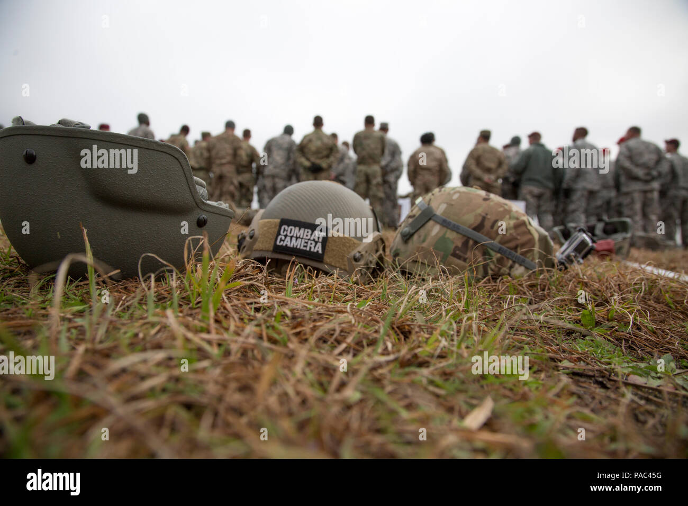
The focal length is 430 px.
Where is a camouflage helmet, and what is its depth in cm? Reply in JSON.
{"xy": [470, 236], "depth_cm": 63.2}
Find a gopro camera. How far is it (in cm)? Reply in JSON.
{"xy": [575, 249], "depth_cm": 79.6}
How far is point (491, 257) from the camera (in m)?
0.63
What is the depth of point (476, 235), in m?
0.63
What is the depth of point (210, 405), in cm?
26.5
